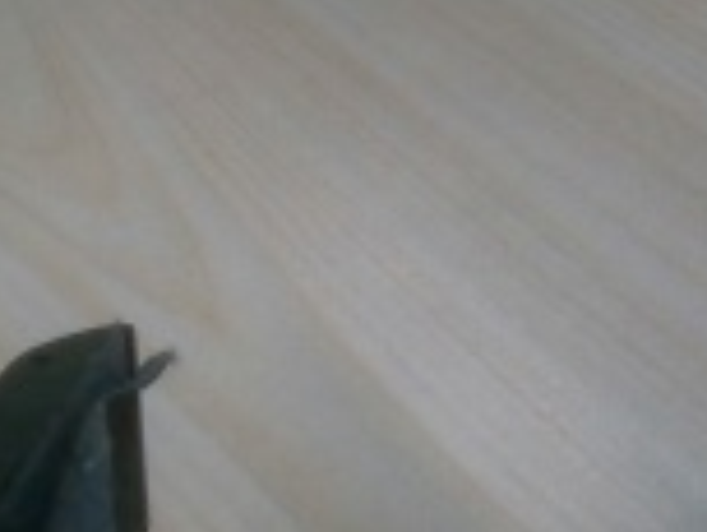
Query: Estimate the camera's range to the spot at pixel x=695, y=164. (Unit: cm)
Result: 14.9 cm
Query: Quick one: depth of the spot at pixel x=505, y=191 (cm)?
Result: 15.2 cm
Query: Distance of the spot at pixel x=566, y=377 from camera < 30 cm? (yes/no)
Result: yes
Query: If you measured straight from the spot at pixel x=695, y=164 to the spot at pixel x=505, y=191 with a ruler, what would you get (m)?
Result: 0.028 m
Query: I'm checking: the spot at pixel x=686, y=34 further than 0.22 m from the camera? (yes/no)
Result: no
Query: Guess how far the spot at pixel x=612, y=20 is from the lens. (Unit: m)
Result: 0.167 m
